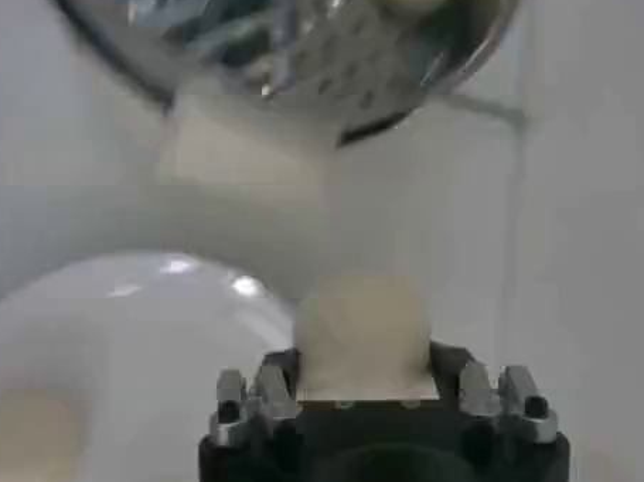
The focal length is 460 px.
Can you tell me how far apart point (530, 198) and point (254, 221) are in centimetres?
32.2

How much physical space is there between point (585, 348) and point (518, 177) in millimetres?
208

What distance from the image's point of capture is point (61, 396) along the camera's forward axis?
35.6cm

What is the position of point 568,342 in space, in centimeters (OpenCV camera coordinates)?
(27.3, 11.3, 49.4)

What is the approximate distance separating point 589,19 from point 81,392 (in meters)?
0.655

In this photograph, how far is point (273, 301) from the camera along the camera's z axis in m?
0.407

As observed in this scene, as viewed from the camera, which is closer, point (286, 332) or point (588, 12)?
point (286, 332)

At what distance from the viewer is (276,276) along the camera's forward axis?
42.1cm

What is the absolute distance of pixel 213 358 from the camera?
0.395 meters

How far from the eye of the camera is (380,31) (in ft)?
1.045

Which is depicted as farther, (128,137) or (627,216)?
(627,216)

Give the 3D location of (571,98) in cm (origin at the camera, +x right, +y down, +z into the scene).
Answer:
(29.2, -16.7, 52.5)

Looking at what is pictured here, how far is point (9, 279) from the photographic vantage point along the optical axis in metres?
0.351

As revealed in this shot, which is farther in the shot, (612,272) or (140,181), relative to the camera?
(612,272)

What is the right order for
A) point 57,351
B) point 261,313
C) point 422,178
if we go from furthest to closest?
point 422,178 > point 261,313 > point 57,351

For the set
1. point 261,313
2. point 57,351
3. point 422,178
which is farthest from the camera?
point 422,178

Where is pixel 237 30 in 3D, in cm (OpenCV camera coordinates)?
(-5.3, -13.1, 29.1)

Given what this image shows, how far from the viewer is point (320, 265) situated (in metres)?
0.439

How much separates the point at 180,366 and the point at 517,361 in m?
0.362

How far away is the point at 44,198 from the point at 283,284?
20.2 centimetres

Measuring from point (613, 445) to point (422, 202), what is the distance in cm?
36.6

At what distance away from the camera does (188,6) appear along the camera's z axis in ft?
0.924

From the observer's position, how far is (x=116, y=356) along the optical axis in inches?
14.57
